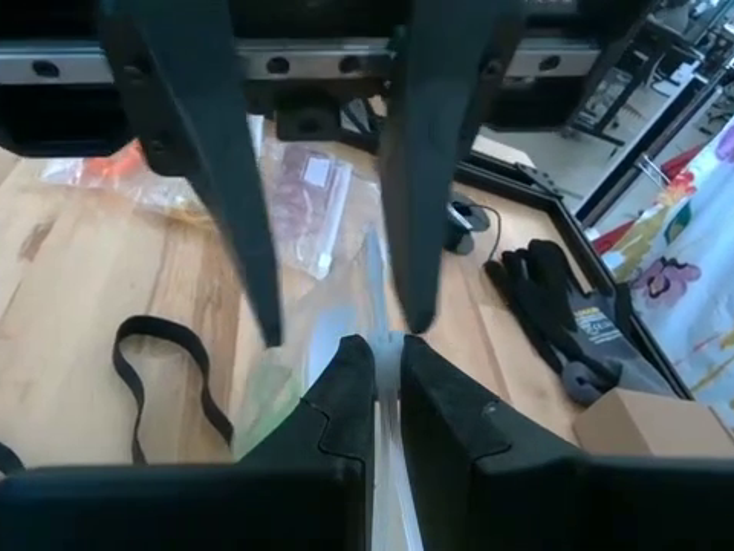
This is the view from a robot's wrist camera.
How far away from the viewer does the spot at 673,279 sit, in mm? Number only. 1376
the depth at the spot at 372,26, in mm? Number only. 122
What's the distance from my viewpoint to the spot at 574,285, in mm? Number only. 524
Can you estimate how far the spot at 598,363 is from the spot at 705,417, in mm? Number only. 84
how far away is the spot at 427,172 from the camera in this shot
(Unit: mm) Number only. 115
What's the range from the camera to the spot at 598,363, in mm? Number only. 447
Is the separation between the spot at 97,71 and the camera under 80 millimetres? No.
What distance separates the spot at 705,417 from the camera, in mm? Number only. 400
